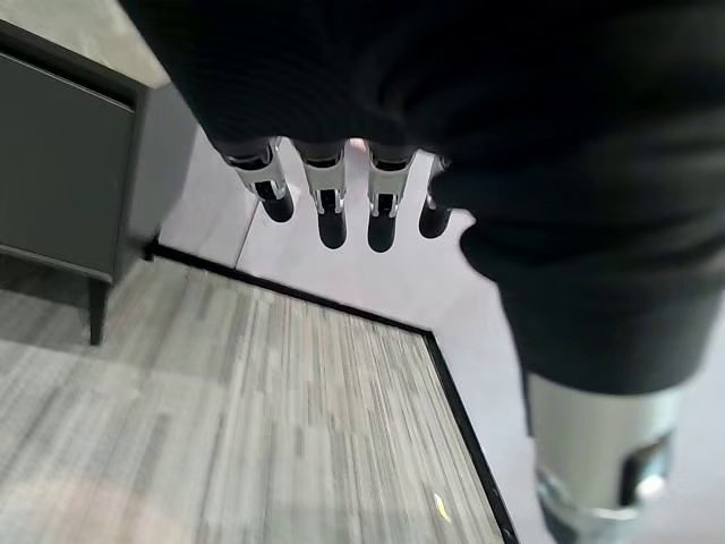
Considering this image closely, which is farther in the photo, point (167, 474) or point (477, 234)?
point (167, 474)

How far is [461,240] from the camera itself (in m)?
0.082

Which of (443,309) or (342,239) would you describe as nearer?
(342,239)

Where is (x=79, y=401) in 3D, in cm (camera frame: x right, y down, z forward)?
(-53.9, 20.2, 66.1)

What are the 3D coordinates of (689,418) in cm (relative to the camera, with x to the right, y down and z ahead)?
(56.5, 22.3, 62.8)

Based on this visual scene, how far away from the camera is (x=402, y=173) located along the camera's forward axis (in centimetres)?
15.6

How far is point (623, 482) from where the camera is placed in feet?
0.246

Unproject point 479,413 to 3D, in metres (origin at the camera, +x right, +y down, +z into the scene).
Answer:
(0.309, 0.339, 1.002)

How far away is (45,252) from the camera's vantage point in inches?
20.82

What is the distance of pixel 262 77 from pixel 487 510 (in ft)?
3.583

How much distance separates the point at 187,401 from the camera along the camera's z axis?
2.504 ft

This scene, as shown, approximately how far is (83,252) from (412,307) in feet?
2.974

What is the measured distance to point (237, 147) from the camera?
0.108m

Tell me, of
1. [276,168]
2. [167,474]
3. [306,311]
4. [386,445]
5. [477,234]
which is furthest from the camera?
[306,311]

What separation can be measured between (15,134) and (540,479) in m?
0.626

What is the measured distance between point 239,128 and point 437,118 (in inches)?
2.06

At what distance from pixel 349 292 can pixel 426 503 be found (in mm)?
628

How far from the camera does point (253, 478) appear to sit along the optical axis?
715 millimetres

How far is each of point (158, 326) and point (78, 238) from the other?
38.2 centimetres

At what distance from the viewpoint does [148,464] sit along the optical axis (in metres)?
0.645

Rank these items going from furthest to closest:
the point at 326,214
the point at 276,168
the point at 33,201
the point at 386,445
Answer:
the point at 386,445 > the point at 33,201 > the point at 326,214 > the point at 276,168

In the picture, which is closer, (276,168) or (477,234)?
(477,234)

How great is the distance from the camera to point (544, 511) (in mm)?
94
